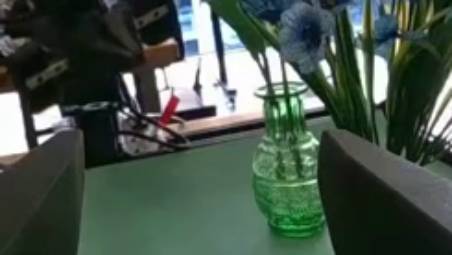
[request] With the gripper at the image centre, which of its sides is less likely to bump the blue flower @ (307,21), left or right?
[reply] Left.
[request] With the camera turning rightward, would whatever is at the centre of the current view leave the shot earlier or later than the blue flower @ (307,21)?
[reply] Earlier.
